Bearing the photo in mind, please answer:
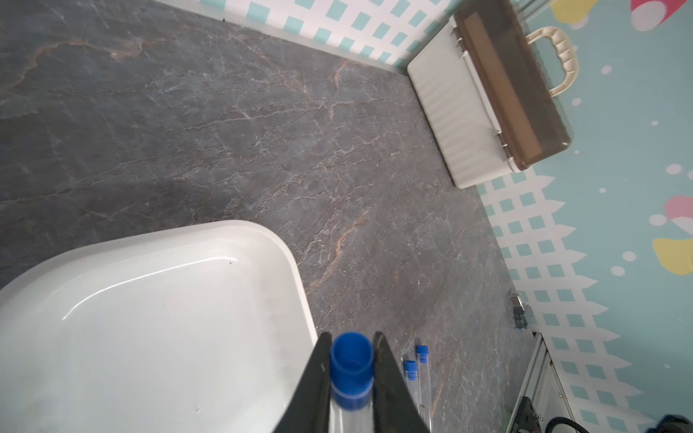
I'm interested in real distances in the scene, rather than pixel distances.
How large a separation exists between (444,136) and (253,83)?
1.397 feet

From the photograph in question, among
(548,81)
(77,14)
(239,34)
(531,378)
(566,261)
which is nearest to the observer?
(77,14)

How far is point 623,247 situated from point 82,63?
892 millimetres

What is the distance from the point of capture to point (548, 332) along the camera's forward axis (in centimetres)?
64.4

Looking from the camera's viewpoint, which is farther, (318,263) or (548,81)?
(548,81)

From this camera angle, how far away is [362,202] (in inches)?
14.55

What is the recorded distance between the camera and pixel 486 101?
0.48m

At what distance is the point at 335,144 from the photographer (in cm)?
36.7

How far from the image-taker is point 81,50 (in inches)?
8.13

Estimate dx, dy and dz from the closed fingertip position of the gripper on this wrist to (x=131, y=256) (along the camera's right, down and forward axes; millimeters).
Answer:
(-128, -25, 47)

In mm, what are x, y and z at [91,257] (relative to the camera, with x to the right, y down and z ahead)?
(-139, 24, 130)

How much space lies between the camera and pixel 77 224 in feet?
0.58

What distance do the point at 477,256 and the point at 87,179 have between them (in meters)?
0.63

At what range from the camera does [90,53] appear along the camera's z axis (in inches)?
8.26

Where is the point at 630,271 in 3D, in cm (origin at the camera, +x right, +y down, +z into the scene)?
(60.2, 12.3, 51.6)

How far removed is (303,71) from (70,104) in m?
0.26

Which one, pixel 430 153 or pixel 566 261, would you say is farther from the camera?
pixel 566 261

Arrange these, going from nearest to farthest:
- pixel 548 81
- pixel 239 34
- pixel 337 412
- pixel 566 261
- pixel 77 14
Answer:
1. pixel 337 412
2. pixel 77 14
3. pixel 239 34
4. pixel 548 81
5. pixel 566 261

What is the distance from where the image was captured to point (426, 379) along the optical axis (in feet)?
1.14

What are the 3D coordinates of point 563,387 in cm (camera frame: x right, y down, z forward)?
(56.9, 44.2, 64.1)

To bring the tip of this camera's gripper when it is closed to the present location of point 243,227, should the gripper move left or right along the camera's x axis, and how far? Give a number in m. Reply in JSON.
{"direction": "left", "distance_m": 0.081}

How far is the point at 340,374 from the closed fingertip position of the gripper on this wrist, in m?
0.02

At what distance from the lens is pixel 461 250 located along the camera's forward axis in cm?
51.7

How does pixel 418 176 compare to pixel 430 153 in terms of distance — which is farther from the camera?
pixel 430 153

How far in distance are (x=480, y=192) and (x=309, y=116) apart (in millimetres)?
571

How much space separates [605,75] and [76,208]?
83.3cm

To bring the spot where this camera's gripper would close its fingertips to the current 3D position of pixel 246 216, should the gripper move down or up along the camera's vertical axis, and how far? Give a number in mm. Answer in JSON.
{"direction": "up", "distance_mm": 45}
